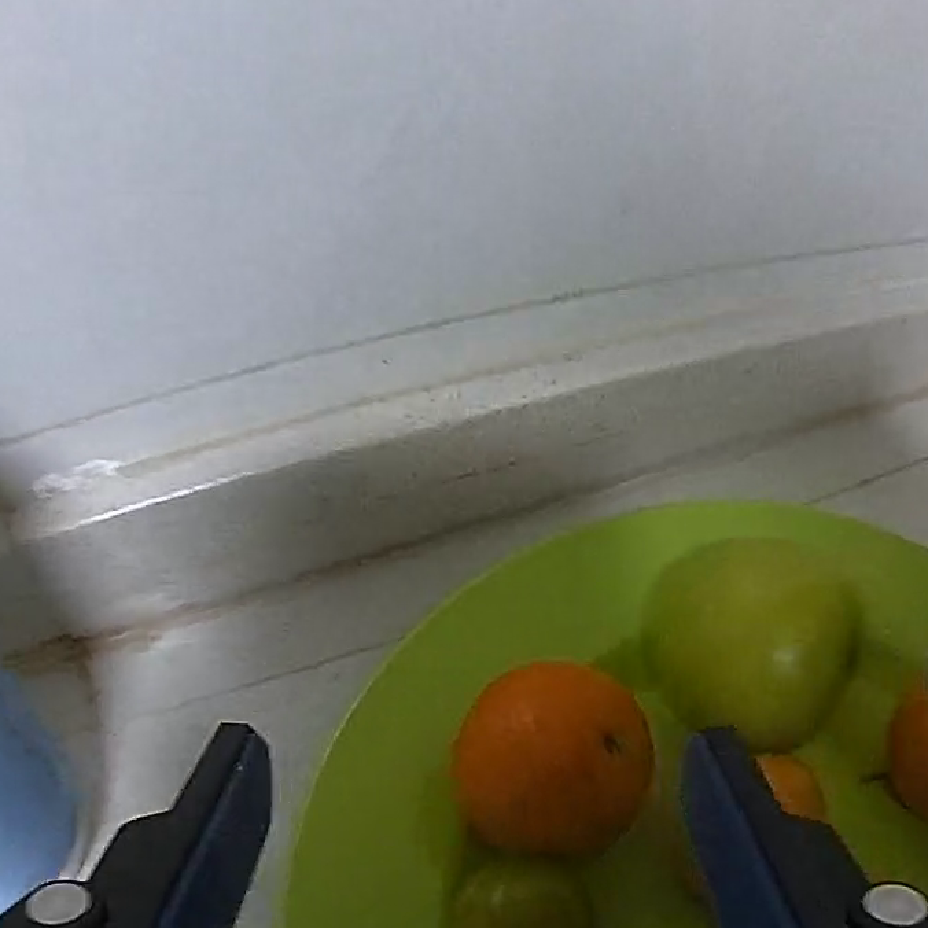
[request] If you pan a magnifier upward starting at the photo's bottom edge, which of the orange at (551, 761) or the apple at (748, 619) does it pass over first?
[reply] the orange
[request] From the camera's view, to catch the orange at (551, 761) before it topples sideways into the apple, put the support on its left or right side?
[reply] right
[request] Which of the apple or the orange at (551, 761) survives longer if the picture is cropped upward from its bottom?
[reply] the apple
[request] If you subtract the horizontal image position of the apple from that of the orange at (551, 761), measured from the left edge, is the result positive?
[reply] no
